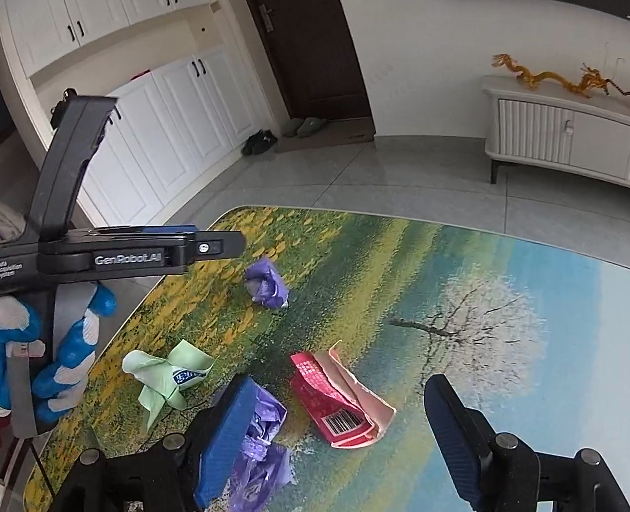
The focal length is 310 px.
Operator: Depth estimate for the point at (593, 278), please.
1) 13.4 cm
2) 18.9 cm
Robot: 2)
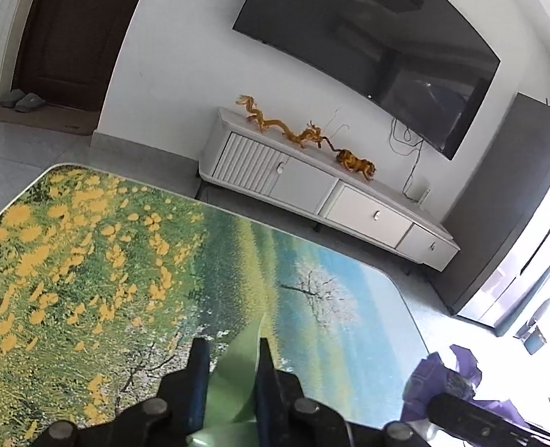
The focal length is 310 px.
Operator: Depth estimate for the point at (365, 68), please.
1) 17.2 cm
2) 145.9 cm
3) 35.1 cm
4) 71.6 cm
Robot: 2)
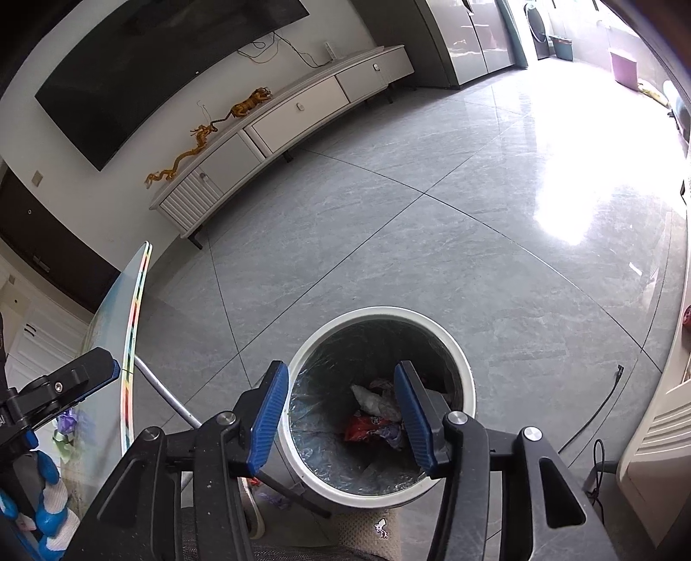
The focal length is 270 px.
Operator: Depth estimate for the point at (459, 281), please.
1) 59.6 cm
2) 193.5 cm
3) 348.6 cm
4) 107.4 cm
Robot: 1)
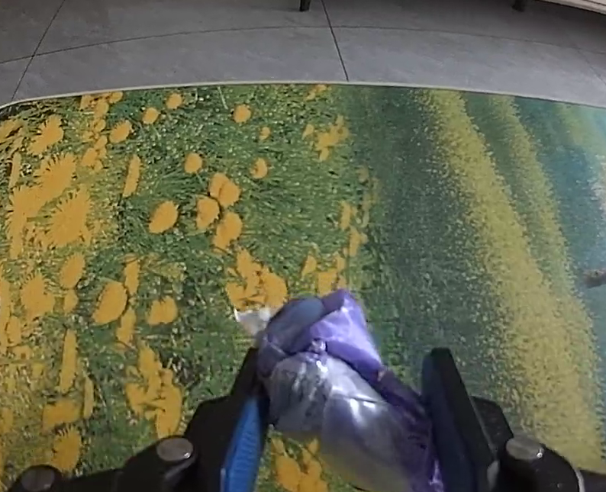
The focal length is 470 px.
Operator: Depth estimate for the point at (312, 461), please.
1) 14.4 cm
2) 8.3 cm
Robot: 1)
